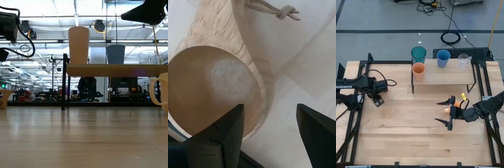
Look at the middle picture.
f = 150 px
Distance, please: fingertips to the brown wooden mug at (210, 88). Something like 3.8 inches.
